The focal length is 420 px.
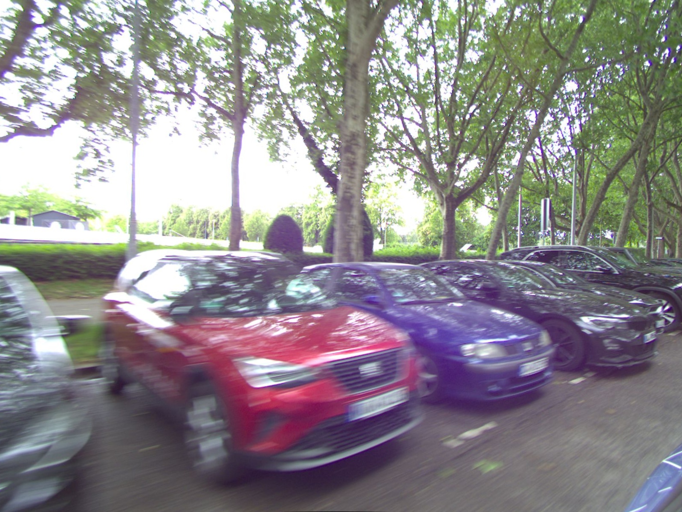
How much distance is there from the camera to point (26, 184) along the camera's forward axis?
5738cm

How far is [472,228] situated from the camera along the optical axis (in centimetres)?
7233

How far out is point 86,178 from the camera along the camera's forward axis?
57.1 feet

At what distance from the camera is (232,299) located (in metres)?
4.70

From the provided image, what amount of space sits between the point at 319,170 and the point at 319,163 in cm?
29

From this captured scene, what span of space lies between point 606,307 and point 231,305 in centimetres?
471

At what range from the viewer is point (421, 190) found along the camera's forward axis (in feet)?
106

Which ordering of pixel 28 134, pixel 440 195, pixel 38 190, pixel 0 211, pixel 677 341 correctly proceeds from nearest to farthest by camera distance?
pixel 677 341 → pixel 28 134 → pixel 440 195 → pixel 38 190 → pixel 0 211

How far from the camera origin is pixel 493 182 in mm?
34364

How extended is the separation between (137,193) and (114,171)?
5.24 m

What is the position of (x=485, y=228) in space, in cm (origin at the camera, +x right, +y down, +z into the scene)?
(2463, -452, 7249)

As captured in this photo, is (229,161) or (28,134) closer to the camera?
(28,134)

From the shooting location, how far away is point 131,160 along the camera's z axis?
13.1 metres

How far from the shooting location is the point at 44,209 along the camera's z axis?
61412 mm

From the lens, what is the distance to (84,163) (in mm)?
16696

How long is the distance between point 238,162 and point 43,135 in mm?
5948

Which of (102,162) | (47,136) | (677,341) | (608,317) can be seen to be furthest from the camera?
(102,162)

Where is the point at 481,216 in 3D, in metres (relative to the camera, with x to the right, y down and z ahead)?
(24.02, -6.56, 72.57)

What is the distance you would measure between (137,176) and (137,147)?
33.2 inches

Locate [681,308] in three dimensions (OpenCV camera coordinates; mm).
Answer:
(6789, 1012, 8512)

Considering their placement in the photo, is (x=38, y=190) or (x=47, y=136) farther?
(x=38, y=190)

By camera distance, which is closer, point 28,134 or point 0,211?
point 28,134

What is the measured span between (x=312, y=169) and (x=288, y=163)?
7.63 m
